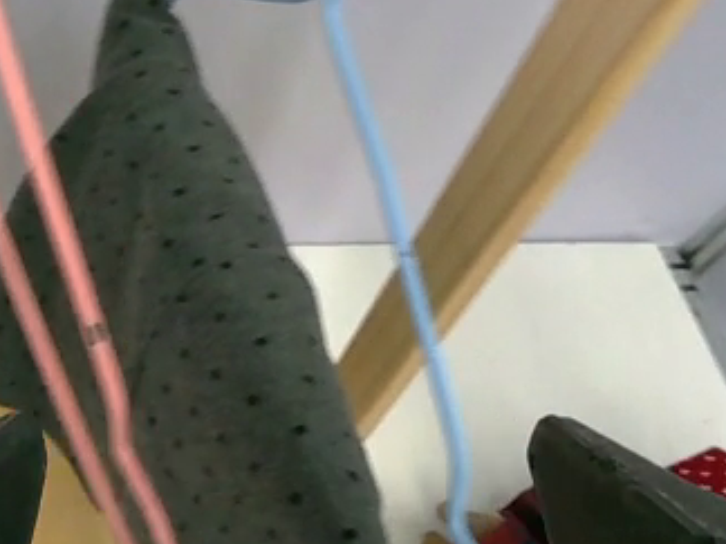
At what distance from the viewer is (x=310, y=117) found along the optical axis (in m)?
0.681

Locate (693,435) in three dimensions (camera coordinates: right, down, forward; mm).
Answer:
(322, 161, 866)

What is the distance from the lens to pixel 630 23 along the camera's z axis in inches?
13.14

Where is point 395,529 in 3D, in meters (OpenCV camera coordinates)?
(0.026, 0.207, 0.692)

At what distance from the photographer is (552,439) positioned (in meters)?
0.144

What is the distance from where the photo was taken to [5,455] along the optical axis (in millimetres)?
124

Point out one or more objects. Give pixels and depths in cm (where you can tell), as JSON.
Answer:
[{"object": "pink hangers", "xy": [72, 267]}, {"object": "skirt", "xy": [189, 428], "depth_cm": 31.4}, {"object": "blue hanger", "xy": [408, 254]}]

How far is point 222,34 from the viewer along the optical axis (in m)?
0.586

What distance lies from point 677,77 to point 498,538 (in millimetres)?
435

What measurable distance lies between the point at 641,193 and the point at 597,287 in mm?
106

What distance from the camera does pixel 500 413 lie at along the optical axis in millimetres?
797

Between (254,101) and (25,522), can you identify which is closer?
(25,522)

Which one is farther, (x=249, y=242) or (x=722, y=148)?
(x=722, y=148)

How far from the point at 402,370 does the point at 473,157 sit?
0.140 metres

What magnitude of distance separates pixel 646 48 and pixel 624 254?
0.681 m

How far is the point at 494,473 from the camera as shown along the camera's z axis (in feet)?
2.485

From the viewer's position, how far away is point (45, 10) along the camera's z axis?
53.1 cm
